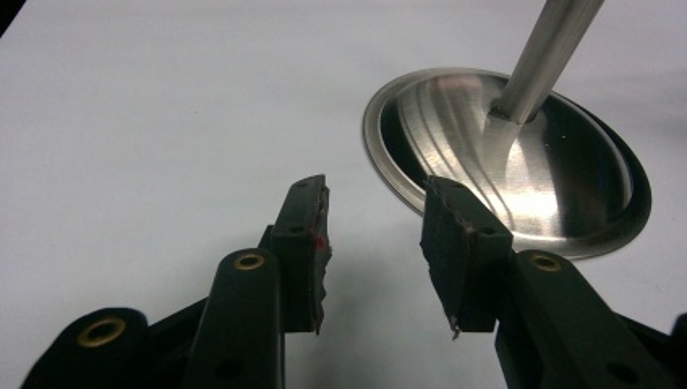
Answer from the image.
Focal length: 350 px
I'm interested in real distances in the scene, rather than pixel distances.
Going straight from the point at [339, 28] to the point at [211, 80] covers 0.113 m.
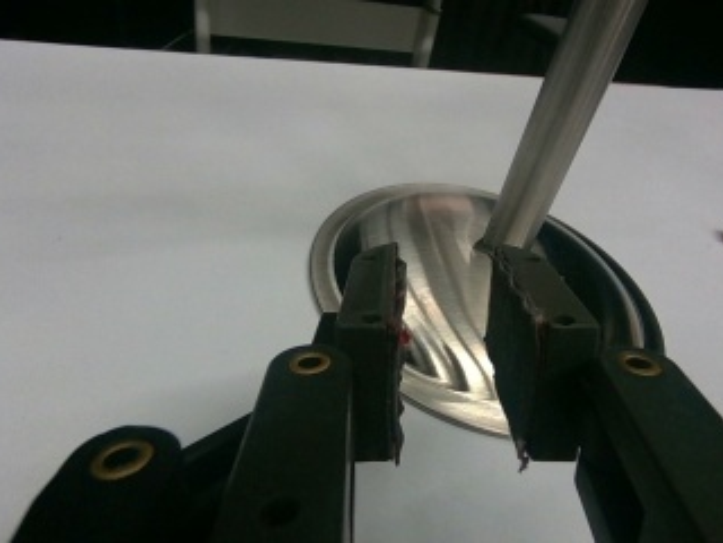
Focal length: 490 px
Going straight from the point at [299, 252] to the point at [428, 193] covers 0.077 m.
